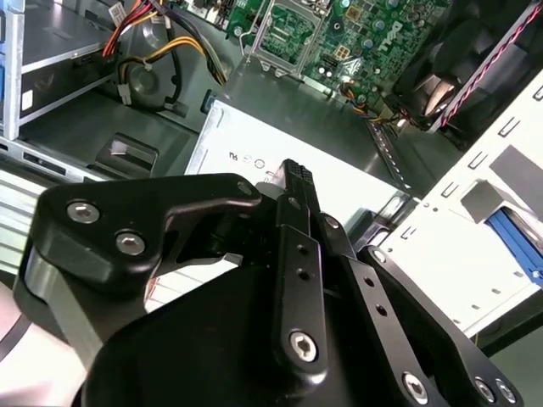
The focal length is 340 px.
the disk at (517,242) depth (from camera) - 32.2 centimeters
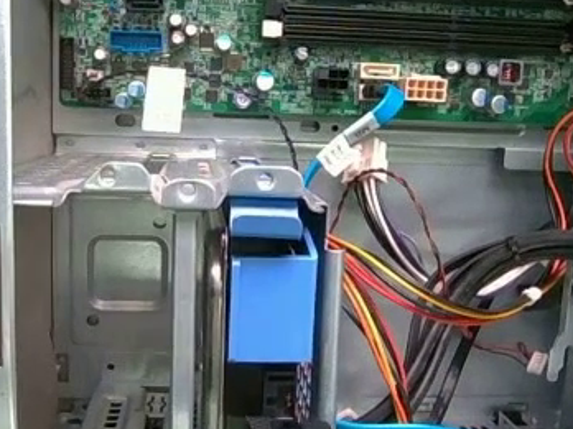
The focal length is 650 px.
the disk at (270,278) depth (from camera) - 15.6 centimeters
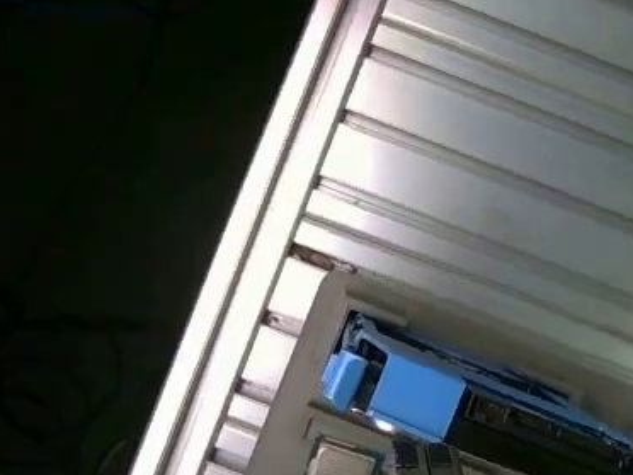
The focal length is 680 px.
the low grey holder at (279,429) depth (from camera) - 36.3 centimeters
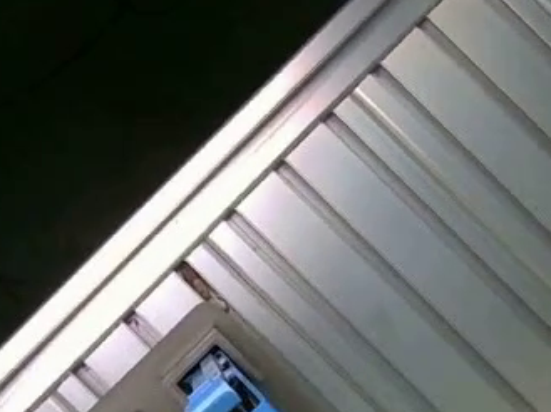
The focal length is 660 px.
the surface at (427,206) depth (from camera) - 38.8 centimeters
